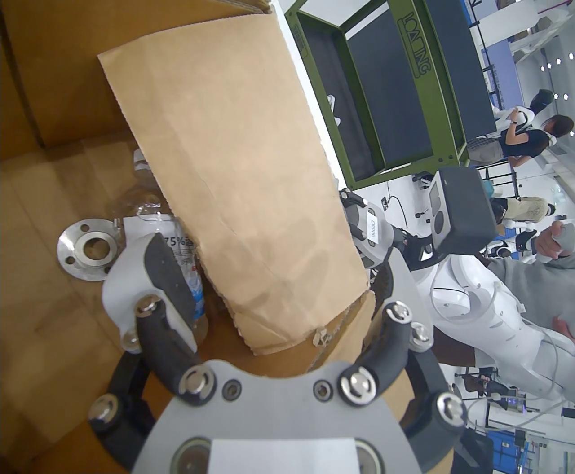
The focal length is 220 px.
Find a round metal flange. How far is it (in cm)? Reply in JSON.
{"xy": [81, 265], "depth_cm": 18.2}
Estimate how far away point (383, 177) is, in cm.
73.0
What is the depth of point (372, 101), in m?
1.097
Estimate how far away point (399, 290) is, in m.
0.088
